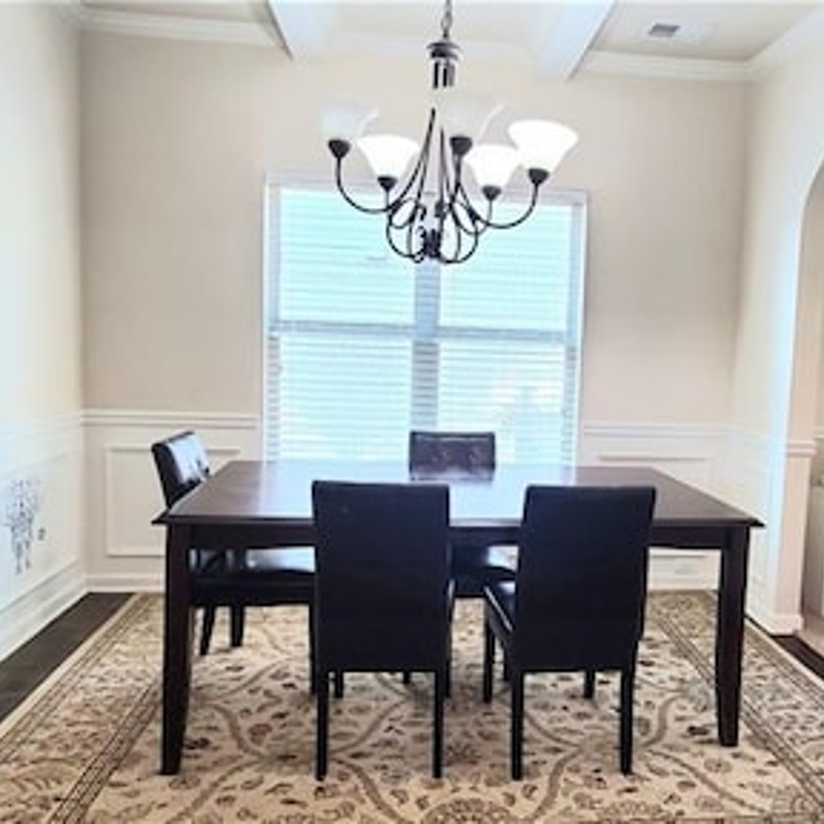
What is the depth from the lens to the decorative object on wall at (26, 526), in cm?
329.9
